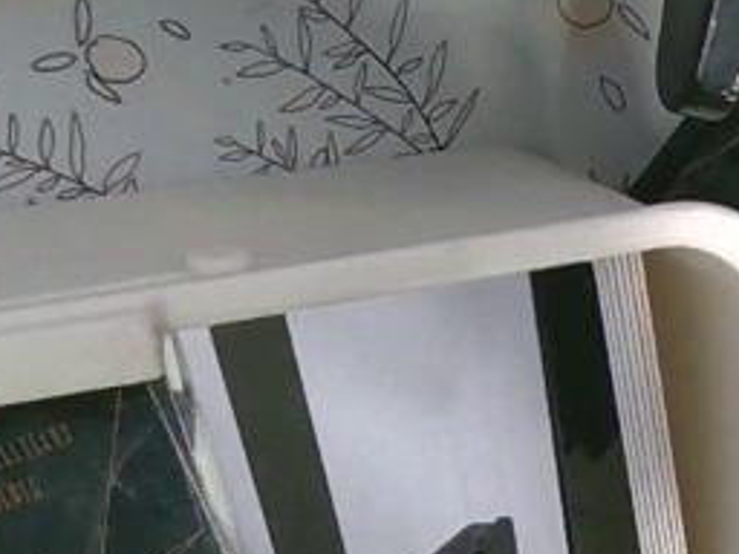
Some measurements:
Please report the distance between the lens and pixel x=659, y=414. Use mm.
~147 mm.

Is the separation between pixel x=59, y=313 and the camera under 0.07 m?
No.

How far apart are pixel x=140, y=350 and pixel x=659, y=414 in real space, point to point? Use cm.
~6.0 cm.

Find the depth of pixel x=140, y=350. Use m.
~0.127 m.

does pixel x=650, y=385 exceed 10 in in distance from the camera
No.

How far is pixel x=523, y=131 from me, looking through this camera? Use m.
~0.189 m.

